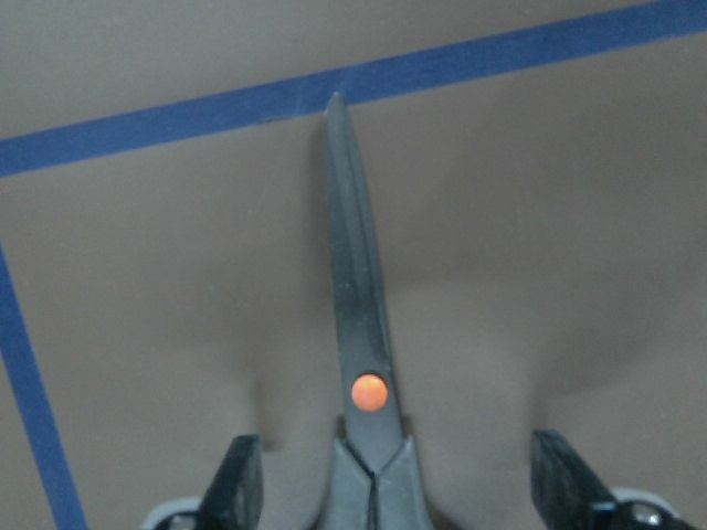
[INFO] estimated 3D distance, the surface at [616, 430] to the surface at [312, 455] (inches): 3.5
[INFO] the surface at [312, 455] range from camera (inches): 6.1
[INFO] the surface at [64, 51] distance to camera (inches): 5.5
